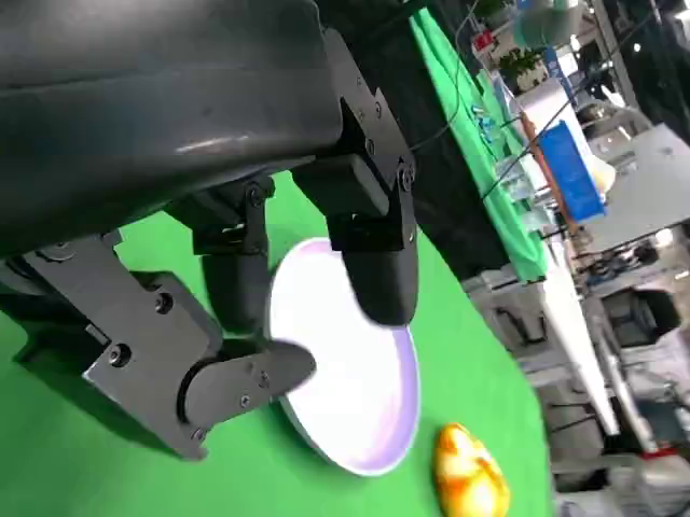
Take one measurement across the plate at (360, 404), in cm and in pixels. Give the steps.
Physical span ~ 19.7 cm
Opposite edges: (324, 237), (366, 476)
Span in pixels = sqrt((366 - 324)**2 + (476 - 237)**2) = 243 px
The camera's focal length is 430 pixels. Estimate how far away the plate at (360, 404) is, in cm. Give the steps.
Depth = focal length * physical span / span in pixels = 430 * 19.7 / 243 = 34.9 cm
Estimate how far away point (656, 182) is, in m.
1.306
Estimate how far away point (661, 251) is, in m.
4.525
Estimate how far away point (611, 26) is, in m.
5.219
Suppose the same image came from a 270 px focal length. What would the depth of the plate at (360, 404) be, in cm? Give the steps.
Depth = focal length * physical span / span in pixels = 270 * 19.7 / 243 = 21.9 cm
